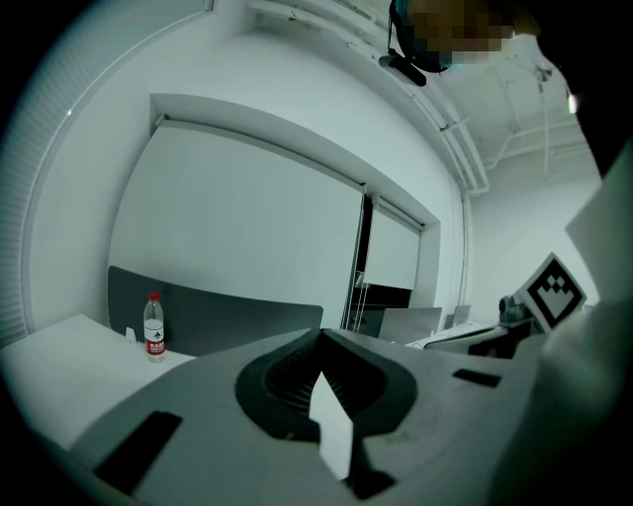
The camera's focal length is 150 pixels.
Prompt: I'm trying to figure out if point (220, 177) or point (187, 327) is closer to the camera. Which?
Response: point (187, 327)

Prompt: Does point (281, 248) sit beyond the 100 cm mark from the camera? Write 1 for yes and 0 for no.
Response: 0

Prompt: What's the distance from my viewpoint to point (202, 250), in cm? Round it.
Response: 54 cm

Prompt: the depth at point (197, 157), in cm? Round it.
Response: 52 cm

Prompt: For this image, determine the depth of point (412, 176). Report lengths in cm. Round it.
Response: 99 cm

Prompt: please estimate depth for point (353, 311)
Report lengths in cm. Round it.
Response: 94 cm

